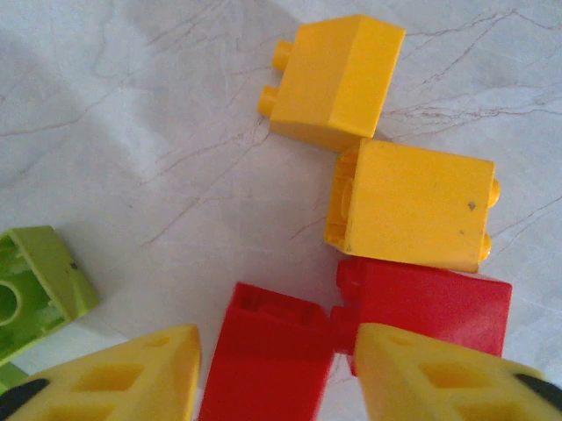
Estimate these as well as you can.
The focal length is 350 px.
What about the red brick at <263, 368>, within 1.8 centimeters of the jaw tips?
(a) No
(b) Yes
b
